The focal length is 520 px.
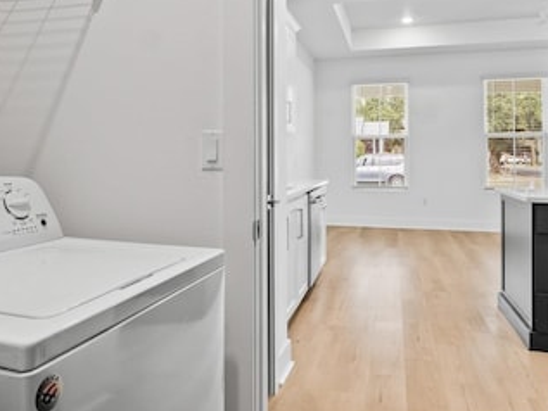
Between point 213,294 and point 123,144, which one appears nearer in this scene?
point 213,294

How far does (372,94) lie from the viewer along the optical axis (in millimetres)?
7622

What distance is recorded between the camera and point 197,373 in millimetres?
1157

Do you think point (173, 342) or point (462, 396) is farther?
point (462, 396)

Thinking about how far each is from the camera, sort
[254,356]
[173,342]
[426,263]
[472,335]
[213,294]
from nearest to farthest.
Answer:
[173,342] < [213,294] < [254,356] < [472,335] < [426,263]

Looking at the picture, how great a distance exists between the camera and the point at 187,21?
141 centimetres

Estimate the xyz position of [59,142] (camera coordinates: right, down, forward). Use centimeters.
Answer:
(-66, -20, 157)

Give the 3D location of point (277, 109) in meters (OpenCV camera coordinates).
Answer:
(0.01, -0.44, 2.34)

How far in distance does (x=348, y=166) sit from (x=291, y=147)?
2.22 meters

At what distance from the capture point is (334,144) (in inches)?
308

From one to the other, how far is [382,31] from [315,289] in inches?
163

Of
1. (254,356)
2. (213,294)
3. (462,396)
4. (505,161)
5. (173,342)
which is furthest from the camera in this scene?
(505,161)

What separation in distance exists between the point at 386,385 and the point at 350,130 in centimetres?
550

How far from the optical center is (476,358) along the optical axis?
2.98 metres

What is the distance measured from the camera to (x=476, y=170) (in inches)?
288

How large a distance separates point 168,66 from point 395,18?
5.46 metres

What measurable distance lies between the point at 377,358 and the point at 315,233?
4.64ft

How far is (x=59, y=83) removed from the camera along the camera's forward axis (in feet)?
5.08

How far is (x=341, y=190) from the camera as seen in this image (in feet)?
25.7

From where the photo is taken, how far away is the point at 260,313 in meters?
1.49

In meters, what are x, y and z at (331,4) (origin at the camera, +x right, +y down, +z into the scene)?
(0.56, -2.00, 5.00)

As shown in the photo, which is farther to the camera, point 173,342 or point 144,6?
point 144,6

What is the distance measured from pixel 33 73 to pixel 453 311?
3230mm
